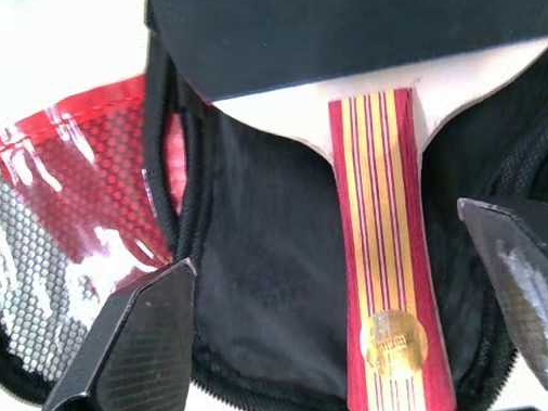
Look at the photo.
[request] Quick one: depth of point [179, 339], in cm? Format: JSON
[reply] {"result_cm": 9.0}
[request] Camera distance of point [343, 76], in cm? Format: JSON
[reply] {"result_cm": 13.6}
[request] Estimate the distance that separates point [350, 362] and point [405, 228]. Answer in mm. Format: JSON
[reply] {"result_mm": 44}
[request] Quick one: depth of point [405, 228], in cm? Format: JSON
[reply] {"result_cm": 12.3}
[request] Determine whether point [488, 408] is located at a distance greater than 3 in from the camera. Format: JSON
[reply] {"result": true}
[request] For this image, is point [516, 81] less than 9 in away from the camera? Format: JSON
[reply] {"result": true}
